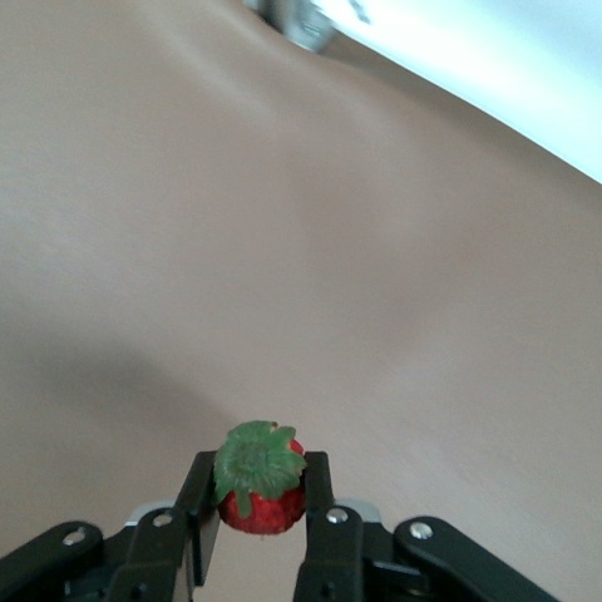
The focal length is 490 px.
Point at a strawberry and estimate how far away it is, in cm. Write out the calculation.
Pixel: (258, 467)
Opposite edges: (257, 533), (260, 422)
Apparent span = √((260 - 257)² + (533 - 422)²) = 111 px
True span ≈ 3.2 cm
Depth = focal length · true span / apparent span = 490 · 3.2 / 111 = 14.1 cm
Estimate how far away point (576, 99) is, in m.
0.339
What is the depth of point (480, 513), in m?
0.321
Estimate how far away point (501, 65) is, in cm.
34.3
